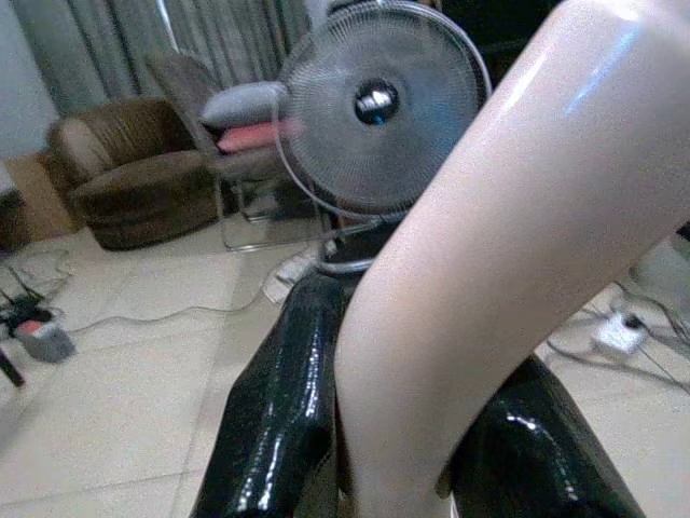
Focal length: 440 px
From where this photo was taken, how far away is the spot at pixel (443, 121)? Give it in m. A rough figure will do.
About 0.85 metres.
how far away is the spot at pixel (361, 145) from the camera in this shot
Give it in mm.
It's about 879 millimetres away.
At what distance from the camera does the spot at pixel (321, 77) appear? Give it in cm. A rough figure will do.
It's 88 centimetres away.
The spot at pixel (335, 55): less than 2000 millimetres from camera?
Yep.
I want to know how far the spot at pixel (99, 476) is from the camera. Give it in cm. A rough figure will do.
About 93 centimetres.
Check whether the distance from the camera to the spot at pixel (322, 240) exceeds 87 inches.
Nope.
